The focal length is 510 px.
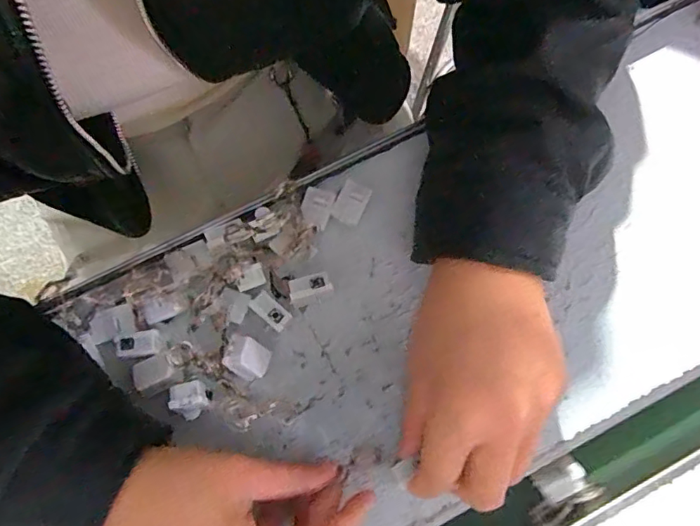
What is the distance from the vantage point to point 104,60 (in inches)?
10.54

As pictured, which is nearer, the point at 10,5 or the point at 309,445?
the point at 10,5

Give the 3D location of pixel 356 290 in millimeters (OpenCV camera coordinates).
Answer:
(4, 18, 324)

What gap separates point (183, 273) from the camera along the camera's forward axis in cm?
31.6

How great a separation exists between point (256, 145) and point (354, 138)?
0.113m

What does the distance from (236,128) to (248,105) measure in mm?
21

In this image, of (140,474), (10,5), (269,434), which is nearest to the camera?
(10,5)

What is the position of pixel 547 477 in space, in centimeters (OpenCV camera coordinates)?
(12.1, 13.1, 31.2)

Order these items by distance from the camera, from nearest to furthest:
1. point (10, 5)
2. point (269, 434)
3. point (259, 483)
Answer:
point (10, 5) < point (259, 483) < point (269, 434)

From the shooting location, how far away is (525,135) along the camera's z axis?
27.0 cm

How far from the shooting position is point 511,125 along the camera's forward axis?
0.277m

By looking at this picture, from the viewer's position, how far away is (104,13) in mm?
247

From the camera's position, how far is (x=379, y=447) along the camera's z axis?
0.300 meters

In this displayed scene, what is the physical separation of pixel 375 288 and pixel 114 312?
0.161 meters

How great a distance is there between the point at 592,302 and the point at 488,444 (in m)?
0.151

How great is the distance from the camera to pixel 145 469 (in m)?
0.233

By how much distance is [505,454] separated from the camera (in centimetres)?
22.4

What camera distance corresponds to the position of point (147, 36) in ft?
0.877

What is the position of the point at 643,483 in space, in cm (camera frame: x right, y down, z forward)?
(17.6, 13.2, 30.5)

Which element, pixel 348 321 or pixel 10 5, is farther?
pixel 348 321

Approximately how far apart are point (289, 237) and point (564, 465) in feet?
0.719

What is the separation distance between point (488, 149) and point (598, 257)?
0.111 meters

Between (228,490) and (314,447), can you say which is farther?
(314,447)
